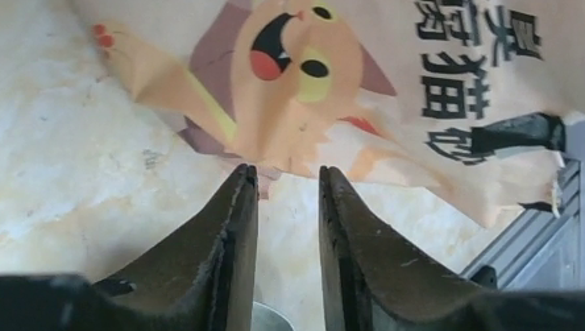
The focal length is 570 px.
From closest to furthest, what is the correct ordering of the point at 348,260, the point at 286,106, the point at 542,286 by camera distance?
the point at 348,260 < the point at 286,106 < the point at 542,286

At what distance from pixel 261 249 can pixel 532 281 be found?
2.256ft

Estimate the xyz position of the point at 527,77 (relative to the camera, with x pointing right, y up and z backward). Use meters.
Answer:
(0.084, 0.032, -0.202)

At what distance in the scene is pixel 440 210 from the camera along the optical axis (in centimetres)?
53.6

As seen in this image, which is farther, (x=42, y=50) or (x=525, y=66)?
(x=42, y=50)

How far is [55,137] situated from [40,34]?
5.1cm

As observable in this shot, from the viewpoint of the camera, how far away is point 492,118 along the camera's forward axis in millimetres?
213

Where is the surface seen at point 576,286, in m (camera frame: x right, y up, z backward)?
(0.388, -0.164, -0.796)

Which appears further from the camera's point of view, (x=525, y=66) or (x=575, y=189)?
(x=575, y=189)

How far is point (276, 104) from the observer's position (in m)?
0.25

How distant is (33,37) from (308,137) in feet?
0.45

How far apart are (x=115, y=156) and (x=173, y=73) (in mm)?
72

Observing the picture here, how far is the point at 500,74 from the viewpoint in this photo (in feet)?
0.66

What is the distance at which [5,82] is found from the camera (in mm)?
259

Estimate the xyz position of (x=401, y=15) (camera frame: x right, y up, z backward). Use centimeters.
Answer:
(3.9, 5.4, -20.1)

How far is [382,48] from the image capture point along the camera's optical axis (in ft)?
0.70

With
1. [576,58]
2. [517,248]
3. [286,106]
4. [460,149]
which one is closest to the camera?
[576,58]

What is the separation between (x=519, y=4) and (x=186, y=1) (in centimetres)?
13.1

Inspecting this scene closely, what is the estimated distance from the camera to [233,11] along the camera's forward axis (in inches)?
9.18

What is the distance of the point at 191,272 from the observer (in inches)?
3.21

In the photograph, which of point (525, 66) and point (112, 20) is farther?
point (112, 20)

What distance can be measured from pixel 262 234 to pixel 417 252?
26mm

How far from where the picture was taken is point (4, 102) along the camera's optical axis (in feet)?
0.85
